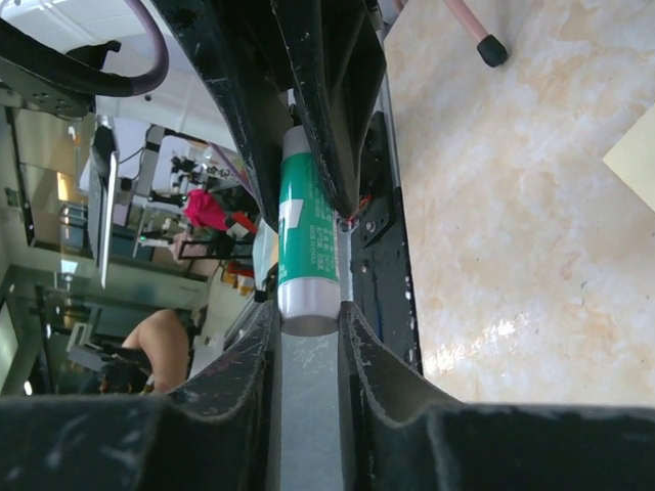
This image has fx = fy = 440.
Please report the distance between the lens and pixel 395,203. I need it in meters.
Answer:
0.53 m
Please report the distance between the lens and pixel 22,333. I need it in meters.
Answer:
4.59 m
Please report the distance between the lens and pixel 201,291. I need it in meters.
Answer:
4.95 m
